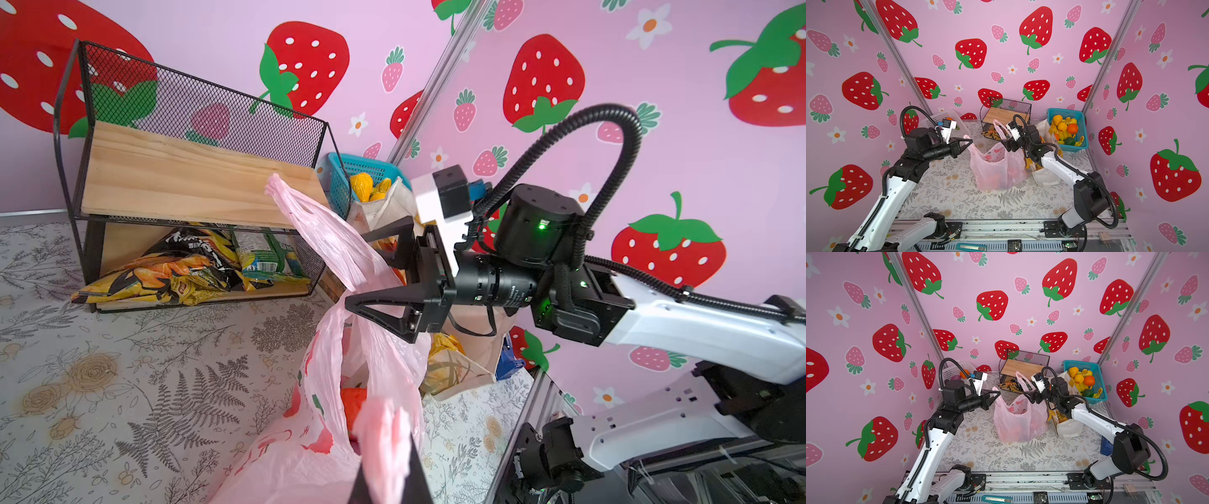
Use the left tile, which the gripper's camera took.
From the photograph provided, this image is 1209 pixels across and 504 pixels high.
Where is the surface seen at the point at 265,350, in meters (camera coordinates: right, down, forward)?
(-0.200, 0.128, 0.450)

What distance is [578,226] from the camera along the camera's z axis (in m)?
0.250

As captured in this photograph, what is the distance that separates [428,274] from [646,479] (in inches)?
34.00

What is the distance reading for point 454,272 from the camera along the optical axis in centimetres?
26.4

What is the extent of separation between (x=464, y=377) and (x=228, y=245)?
0.431 meters

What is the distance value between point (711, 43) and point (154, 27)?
872 mm

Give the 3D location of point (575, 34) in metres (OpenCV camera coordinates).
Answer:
(0.391, -0.451, 0.594)

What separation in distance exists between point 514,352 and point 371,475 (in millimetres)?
885

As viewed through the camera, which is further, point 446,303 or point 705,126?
point 705,126

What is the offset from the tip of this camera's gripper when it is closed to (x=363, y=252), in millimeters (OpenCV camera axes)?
(-26, -61, 174)

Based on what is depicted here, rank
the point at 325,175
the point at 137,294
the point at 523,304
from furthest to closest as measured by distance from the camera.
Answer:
the point at 325,175 > the point at 137,294 > the point at 523,304

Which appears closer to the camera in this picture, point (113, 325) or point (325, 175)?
point (113, 325)

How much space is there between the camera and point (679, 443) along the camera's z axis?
14.90 inches

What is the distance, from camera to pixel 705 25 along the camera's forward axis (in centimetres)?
48.4

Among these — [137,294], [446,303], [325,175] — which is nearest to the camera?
[446,303]

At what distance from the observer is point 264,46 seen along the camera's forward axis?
0.470 meters

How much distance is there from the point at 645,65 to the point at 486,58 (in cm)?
32.7

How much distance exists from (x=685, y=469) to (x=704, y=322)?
24.55 inches

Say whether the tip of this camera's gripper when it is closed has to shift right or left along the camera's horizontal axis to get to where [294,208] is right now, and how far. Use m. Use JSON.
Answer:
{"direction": "left", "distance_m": 0.082}

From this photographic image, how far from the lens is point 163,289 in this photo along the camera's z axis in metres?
0.349

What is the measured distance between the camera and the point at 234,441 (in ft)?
1.186

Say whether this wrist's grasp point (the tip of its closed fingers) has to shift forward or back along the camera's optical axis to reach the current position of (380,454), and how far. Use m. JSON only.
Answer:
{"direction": "back", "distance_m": 0.021}

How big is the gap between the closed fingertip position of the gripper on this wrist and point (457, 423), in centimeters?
53.0

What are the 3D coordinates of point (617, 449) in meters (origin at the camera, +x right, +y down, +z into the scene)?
(0.341, 0.258, 0.421)

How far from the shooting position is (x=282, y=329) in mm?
484

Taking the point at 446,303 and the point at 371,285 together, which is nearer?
the point at 446,303

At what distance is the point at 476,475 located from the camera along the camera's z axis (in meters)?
0.503
